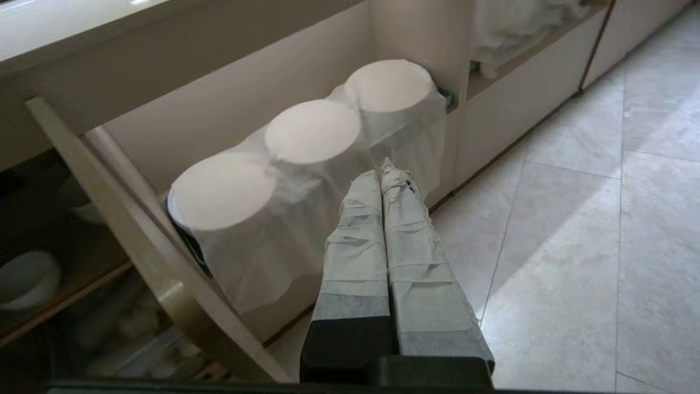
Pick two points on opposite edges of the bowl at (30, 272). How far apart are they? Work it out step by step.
Real span ≈ 11.7 cm
Edge pixels: (30, 251), (30, 310)
Span in the image = 310 − 251 = 59 px
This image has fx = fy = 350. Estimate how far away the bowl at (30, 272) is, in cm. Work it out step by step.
Distance from the camera = focal length × real span / span in the image = 350 × 11.7 / 59 = 69.4 cm
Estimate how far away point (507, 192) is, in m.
1.373
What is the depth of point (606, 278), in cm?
108.8
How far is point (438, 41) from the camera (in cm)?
99.6
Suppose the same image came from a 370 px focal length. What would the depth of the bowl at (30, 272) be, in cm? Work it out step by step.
Distance from the camera = focal length × real span / span in the image = 370 × 11.7 / 59 = 73.4 cm
